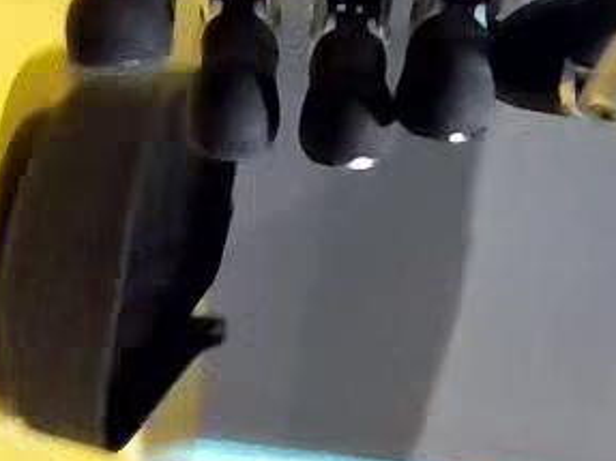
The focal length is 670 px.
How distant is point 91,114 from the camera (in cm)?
21.2

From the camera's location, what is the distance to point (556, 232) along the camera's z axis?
2.729 ft

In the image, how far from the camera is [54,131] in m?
0.211

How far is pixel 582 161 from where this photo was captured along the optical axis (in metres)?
0.806

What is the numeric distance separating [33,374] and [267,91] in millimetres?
144

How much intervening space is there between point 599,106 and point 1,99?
166 mm

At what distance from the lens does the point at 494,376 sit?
0.891 meters

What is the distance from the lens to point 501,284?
2.807 feet

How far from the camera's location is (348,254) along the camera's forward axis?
86.2 centimetres

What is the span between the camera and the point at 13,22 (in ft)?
0.638

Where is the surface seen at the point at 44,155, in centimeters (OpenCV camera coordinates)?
(-8.4, -2.4, 20.8)

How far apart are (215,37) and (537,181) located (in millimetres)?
757

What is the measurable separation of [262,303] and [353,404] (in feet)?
0.609

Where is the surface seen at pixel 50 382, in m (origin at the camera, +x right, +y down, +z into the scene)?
(-0.082, 0.048, 0.210)

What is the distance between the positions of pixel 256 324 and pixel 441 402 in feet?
0.869

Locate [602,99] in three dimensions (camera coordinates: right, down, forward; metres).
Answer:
(0.041, -0.018, 0.096)

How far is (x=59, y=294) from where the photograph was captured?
7.94 inches
